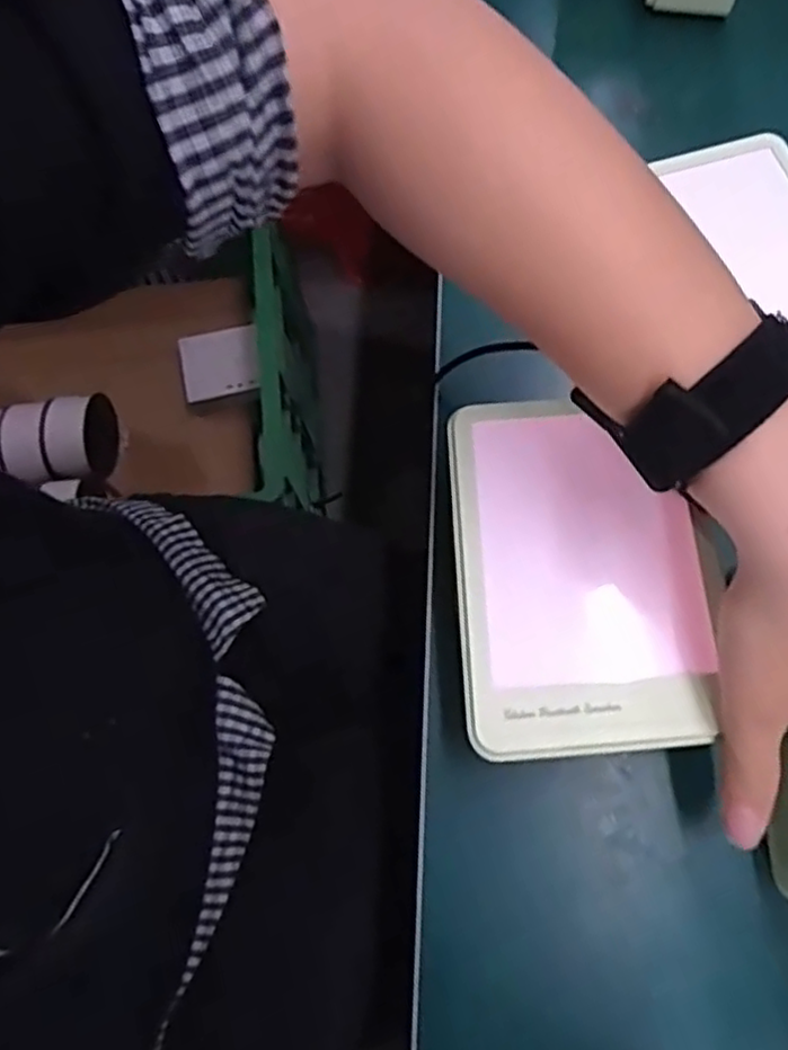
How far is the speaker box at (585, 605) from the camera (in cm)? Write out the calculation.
Opposite edges: (569, 403), (569, 758)
Real size ~ 14.9 cm
Size in pixels = 758 - 403 = 355 px
Focal length ~ 760 px
Depth = focal length * real size / size in pixels = 760 * 14.9 / 355 = 31.9 cm
